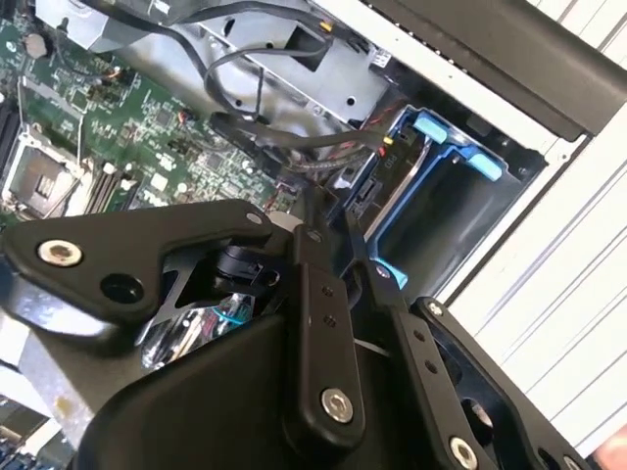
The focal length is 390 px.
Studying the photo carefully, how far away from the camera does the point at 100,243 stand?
0.077 metres

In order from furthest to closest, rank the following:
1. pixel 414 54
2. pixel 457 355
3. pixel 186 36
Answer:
pixel 186 36, pixel 414 54, pixel 457 355

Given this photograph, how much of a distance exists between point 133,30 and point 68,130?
0.141 metres

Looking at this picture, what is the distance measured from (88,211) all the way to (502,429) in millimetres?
380

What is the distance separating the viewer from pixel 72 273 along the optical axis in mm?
68

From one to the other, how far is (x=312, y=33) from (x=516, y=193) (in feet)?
0.484

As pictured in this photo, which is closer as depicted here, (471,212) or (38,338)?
(38,338)

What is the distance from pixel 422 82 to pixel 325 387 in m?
0.163

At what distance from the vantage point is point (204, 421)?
2.42 inches

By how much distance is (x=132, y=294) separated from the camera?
0.244 ft

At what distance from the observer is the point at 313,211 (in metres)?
0.144

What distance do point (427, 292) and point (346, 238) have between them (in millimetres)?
96

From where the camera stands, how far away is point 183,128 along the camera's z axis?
1.119ft

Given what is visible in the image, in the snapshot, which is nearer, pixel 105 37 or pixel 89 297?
pixel 89 297

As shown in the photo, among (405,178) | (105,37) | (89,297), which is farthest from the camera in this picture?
(105,37)

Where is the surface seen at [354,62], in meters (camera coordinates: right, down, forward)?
(0.026, -0.104, 0.234)

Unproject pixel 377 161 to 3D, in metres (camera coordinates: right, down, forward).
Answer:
(0.033, -0.036, 0.196)

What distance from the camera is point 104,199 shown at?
0.348m

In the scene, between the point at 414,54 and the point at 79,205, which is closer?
the point at 414,54

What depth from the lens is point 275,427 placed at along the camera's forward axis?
0.218 ft

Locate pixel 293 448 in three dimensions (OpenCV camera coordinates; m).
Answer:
(-0.003, 0.036, 0.064)

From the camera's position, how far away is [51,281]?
0.213ft

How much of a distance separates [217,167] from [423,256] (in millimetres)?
194
